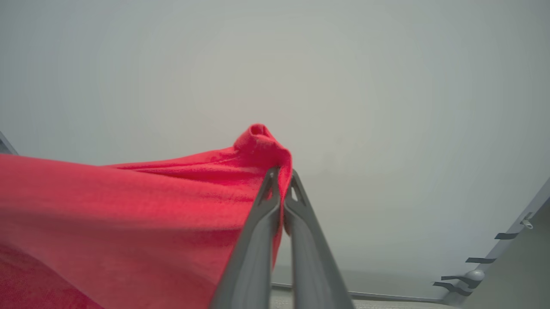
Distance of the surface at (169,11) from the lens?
32.5 centimeters
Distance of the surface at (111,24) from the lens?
33.2 centimeters
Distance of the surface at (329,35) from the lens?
30.8 centimeters
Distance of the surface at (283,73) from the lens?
31.8 centimeters
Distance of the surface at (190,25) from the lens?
30.7 centimeters
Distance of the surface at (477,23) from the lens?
30.2 centimeters
